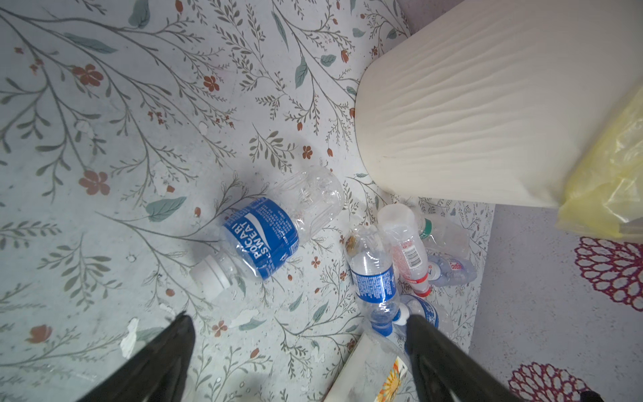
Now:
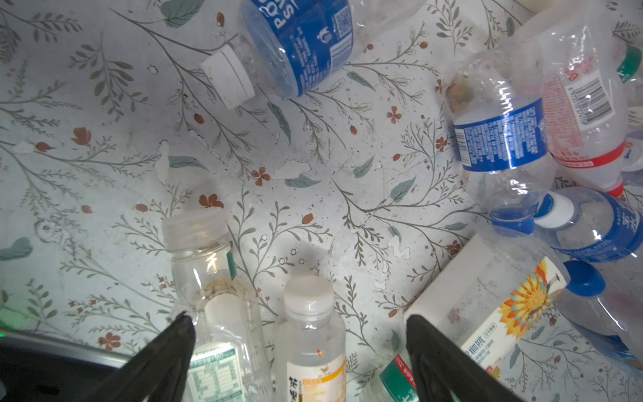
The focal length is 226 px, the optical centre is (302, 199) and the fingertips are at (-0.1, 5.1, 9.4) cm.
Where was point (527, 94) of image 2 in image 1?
[385, 264]
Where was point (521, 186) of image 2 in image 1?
[385, 308]
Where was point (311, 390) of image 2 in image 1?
out of view
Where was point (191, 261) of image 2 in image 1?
out of view
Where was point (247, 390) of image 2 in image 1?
out of view
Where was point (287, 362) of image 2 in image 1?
out of view
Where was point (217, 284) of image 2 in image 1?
out of view
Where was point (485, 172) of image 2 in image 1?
[367, 302]
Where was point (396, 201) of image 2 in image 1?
[316, 321]
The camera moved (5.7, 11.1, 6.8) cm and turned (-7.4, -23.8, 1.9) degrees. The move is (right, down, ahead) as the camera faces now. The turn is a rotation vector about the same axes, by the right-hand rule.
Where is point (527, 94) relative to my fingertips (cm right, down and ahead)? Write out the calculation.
Match in image 1: (385, 264)
Lens distortion: small, but non-square pixels can throw off triangulation
Estimated depth ≈ 16.6 cm
Right of the camera ≈ 16.7 cm
Down from the camera ≈ -7.2 cm
From the fingertips = (right, down, depth) - fingertips = (16.7, -7.2, 16.6) - (-0.1, 5.1, 9.4) = (16.8, -12.3, 7.2) cm
Between the fingers? no
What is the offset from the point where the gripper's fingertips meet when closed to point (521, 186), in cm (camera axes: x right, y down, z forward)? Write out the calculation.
Match in image 1: (385, 308)
Lens distortion: small, but non-square pixels can throw off triangulation
Estimated depth ≈ 18.4 cm
Right of the camera ≈ 18.0 cm
Down from the camera ≈ -1.0 cm
From the fingertips = (right, down, depth) - fingertips = (18.0, -1.0, 18.4) - (-0.1, 5.1, 9.4) = (18.1, -6.1, 9.0) cm
Between the fingers? no
